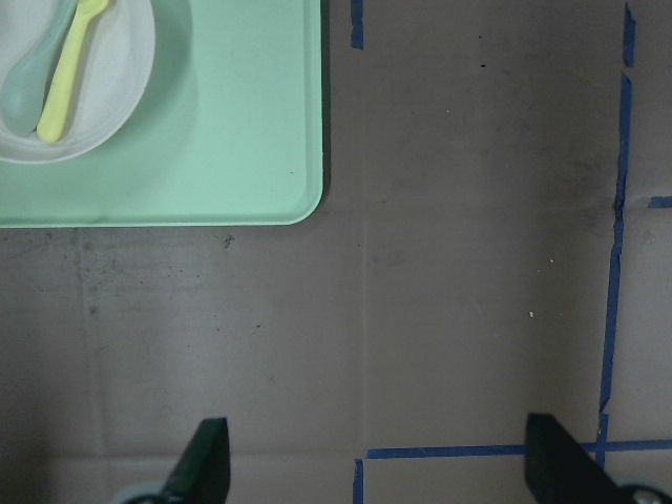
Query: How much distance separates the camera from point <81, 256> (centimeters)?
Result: 43.3 centimeters
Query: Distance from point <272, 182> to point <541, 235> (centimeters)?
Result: 24.8 centimeters
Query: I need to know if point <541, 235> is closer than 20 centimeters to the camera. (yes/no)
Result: No
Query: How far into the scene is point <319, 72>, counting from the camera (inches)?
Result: 16.4 inches
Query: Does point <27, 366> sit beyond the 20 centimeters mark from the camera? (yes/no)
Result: Yes
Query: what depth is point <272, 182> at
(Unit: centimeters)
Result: 42.9 centimeters
